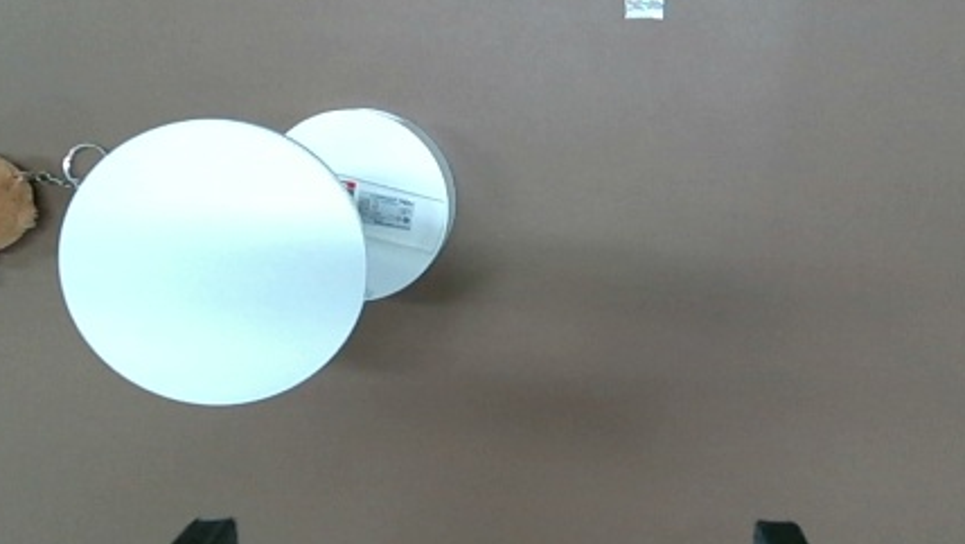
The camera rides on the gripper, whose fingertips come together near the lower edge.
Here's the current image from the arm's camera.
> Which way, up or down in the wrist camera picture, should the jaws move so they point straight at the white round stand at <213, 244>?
Up
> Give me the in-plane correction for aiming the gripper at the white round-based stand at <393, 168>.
8.6 centimeters to the left / 5.6 centimeters up
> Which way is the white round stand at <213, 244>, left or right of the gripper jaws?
Left
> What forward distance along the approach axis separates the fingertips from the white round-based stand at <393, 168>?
36.7 centimeters
